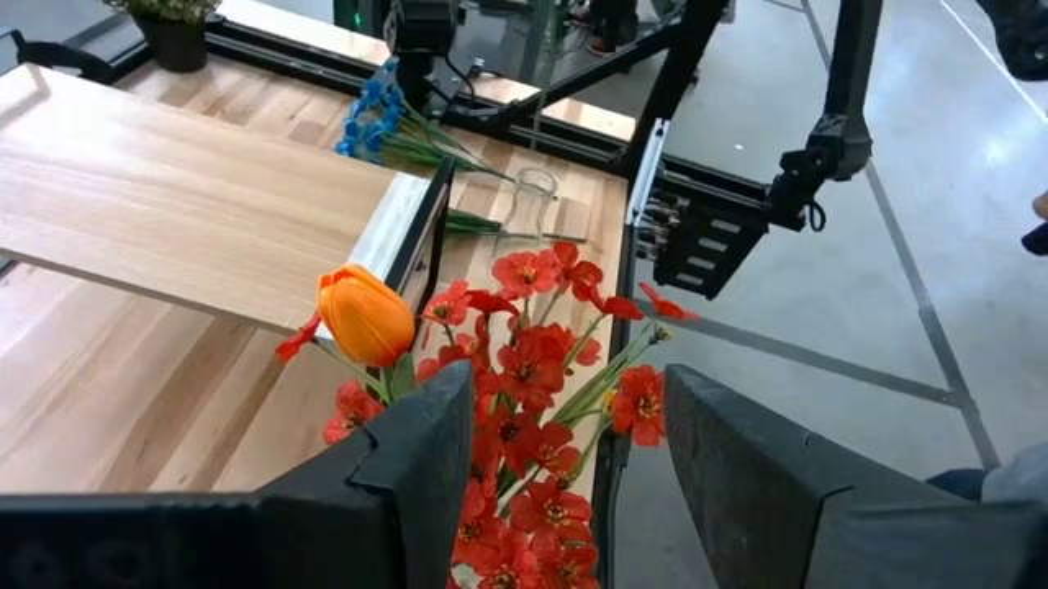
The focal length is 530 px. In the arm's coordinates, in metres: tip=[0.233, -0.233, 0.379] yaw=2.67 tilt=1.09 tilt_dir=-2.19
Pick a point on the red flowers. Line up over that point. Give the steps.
Red flowers: pixel (533, 368)
Going straight down, the gripper lands at: (464, 565)
Gap right in the image ≈ 0.023 m
Gap up in the image ≈ 0.085 m
Image right, in the arm's axes = (cos(yaw), sin(yaw)) = (cos(2.67), sin(2.67)) = (-0.891, 0.454)
Image up, in the arm's axes = (-sin(yaw), cos(yaw)) = (-0.454, -0.891)
Move = gap right × image right + gap up × image up = 0.023 × (-0.891, 0.454) + 0.085 × (-0.454, -0.891) = (-0.059, -0.065) m
Target = tip + move = (0.233, -0.233) + (-0.059, -0.065) = (0.174, -0.298) m
Distance to move = √((-0.059)² + (-0.065)²) = 0.088 m
Lined up already (within 0.02 m)? 0.088 ≥ 0.02, so no
